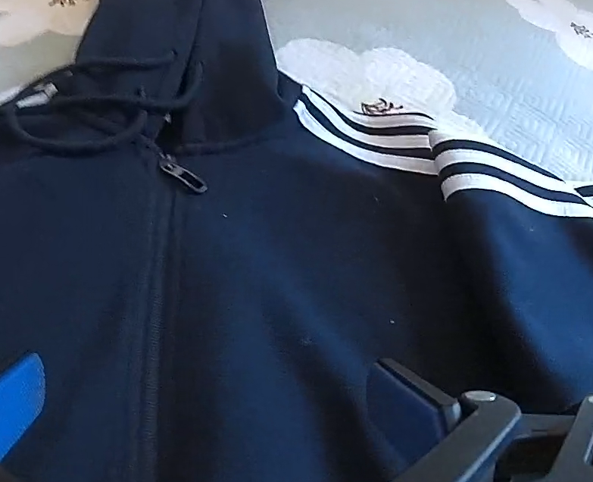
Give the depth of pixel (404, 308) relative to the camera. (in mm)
317mm
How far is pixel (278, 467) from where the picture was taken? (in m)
0.247m
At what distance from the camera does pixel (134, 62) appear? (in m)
0.371m
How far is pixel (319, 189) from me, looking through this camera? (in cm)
36.2cm
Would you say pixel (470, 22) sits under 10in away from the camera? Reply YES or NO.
NO
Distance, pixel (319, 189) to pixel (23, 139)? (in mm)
195mm
